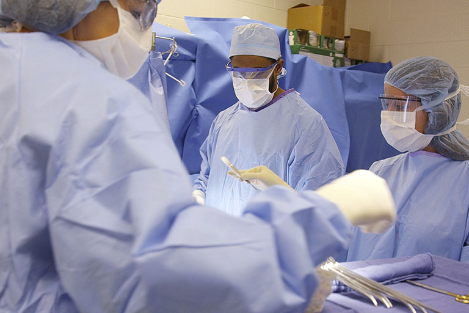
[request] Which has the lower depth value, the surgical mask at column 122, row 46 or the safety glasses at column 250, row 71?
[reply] the surgical mask
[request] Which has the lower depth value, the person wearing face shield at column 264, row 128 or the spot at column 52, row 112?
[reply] the spot at column 52, row 112
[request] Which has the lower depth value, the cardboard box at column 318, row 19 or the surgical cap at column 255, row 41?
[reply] the surgical cap
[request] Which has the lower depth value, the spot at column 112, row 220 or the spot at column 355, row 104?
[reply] the spot at column 112, row 220
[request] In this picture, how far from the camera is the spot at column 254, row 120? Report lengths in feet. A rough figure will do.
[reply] 8 ft
